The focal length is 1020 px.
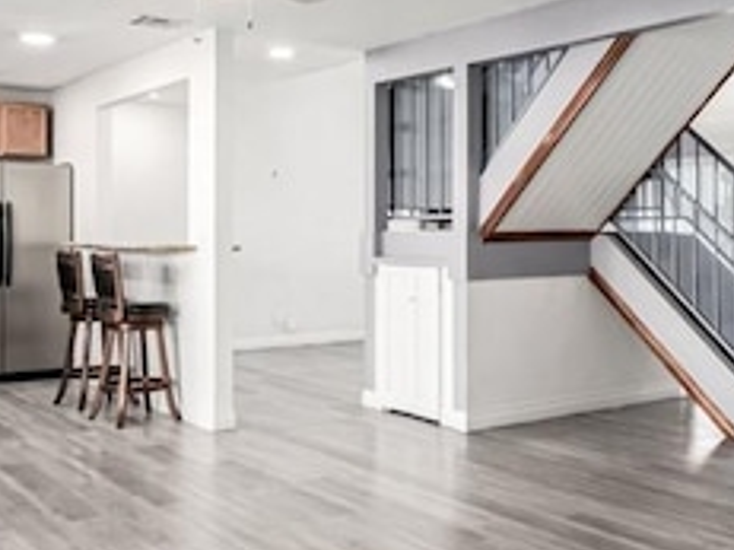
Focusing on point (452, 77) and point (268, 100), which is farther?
point (268, 100)

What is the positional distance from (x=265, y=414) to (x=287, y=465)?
1441 mm

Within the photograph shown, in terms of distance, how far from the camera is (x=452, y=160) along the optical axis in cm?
643

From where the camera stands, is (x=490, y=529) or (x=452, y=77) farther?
(x=452, y=77)

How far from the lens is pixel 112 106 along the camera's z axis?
27.5 feet

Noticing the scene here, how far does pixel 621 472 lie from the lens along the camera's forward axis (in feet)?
17.0

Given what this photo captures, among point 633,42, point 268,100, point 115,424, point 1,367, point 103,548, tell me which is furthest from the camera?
point 268,100

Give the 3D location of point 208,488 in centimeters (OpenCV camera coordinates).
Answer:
(-74, 100, 497)

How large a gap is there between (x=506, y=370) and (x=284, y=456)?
159 centimetres

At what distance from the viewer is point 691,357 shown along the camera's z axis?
6.30m

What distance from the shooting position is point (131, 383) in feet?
22.2

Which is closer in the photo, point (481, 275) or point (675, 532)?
point (675, 532)

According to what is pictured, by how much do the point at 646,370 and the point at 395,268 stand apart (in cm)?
196

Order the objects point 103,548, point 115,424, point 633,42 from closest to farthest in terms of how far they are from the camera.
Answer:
point 103,548, point 633,42, point 115,424

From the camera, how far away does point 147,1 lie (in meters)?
5.56

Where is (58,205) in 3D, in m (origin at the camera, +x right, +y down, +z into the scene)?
(-2.49, -0.58, 8.57)

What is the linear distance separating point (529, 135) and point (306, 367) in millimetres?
3768

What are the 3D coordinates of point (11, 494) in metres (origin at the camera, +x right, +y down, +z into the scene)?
(-1.62, 1.00, 4.92)

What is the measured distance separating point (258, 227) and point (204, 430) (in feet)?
14.0

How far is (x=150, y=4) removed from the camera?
5651mm

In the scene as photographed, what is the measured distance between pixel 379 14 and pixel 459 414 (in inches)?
95.7

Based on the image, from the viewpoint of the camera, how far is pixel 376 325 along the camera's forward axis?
22.8ft

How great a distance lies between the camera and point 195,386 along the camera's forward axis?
21.5ft
